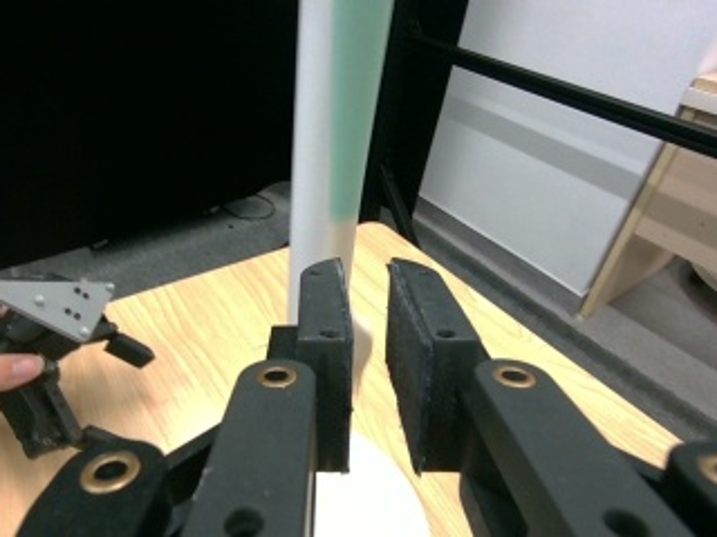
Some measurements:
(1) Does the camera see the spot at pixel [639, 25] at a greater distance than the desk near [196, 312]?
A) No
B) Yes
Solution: B) Yes
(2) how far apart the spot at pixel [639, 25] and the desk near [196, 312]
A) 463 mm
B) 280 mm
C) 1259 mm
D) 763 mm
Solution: C) 1259 mm
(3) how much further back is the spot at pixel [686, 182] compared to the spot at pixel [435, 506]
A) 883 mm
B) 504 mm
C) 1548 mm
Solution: A) 883 mm
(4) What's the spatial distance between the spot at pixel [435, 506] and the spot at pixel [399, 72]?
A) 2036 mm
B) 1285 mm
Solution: B) 1285 mm
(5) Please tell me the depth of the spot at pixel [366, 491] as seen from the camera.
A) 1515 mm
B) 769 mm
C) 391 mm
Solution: C) 391 mm
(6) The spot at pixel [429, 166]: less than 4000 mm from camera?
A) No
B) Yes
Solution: B) Yes
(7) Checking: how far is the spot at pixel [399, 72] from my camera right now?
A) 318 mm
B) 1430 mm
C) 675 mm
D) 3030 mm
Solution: B) 1430 mm
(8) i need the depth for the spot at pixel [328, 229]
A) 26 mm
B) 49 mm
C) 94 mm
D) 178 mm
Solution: D) 178 mm
